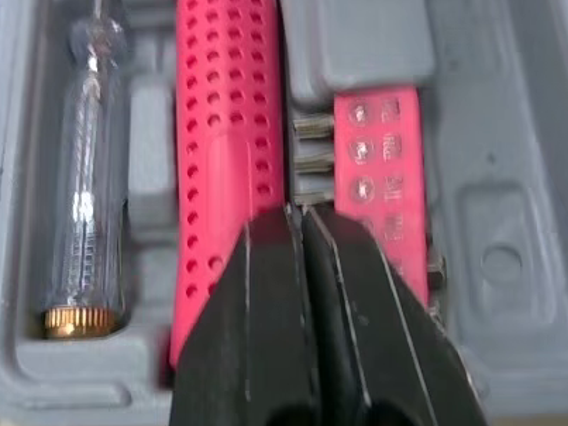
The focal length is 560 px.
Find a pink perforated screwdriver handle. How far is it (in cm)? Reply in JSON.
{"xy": [227, 19], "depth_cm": 11.0}
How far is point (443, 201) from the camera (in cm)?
10.7
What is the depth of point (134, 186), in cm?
10.6
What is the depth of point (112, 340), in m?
0.096
